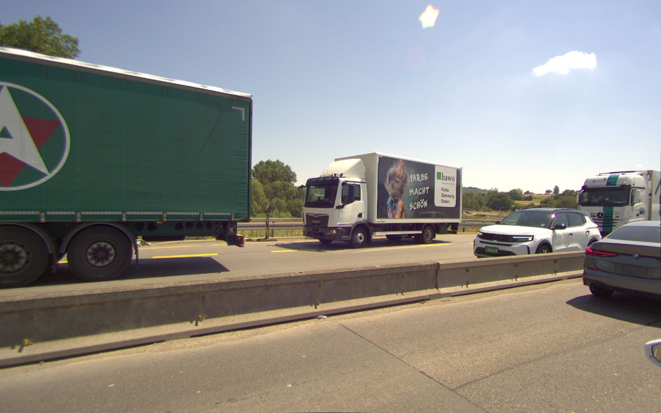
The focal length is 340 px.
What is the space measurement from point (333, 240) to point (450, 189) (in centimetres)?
627

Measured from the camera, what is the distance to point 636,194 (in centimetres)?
1842

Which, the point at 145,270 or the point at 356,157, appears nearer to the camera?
the point at 145,270

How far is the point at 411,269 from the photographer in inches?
214

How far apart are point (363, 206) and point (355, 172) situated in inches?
50.2

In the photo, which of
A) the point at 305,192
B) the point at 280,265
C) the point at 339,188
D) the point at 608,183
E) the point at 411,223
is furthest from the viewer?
the point at 608,183

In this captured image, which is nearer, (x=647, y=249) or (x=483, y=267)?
(x=647, y=249)

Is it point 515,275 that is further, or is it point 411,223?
point 411,223

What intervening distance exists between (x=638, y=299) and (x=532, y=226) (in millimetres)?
4725

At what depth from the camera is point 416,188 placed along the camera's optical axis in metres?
14.6

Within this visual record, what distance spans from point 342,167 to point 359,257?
4161 millimetres

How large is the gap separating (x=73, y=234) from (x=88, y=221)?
41 centimetres

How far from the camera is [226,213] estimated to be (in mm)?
7661

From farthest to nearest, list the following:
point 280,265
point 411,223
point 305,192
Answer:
1. point 411,223
2. point 305,192
3. point 280,265

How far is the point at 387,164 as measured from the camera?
44.2 feet

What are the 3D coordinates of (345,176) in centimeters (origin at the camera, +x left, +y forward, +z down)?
(-55, 1435, -133)

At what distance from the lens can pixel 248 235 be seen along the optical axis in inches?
313

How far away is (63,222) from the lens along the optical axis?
6.51 metres

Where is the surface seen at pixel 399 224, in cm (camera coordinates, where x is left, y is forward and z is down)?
(-294, 1497, 64)

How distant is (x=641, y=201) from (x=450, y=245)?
1400 centimetres

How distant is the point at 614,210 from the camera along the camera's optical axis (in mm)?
18634

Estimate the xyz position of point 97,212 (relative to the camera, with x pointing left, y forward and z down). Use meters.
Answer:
(4.45, 6.41, 0.06)

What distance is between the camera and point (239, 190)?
304 inches
